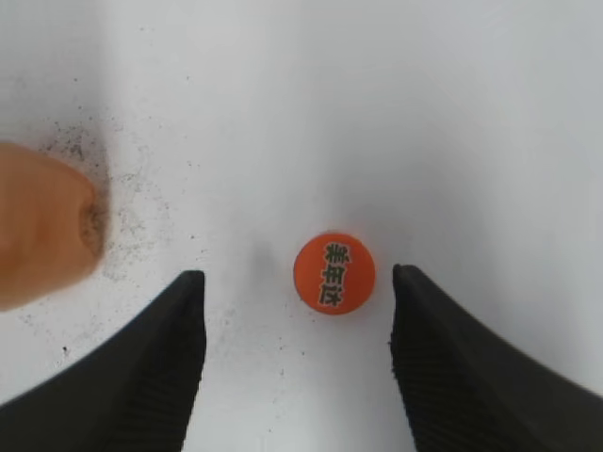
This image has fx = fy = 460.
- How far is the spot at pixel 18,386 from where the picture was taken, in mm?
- ~178 millimeters
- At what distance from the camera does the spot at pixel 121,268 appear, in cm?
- ~17.7 centimeters
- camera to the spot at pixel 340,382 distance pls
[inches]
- ~6.4 inches
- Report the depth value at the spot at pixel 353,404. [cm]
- ~16.2 centimeters
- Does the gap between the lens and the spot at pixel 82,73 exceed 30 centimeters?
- No
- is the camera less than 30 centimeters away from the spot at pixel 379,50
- Yes
